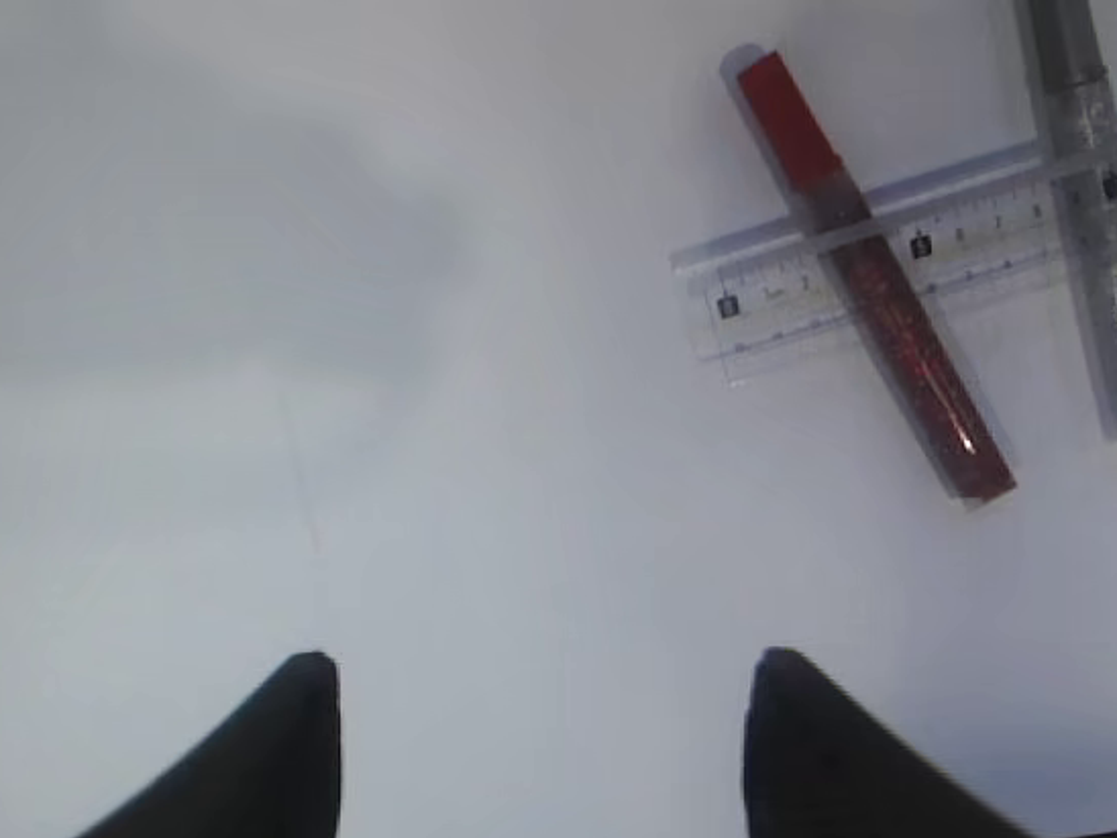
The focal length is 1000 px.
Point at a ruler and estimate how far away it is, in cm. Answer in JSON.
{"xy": [969, 225], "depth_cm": 25.5}
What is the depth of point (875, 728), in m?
0.099
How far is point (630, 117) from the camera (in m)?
0.258
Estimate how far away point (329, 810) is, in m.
0.114
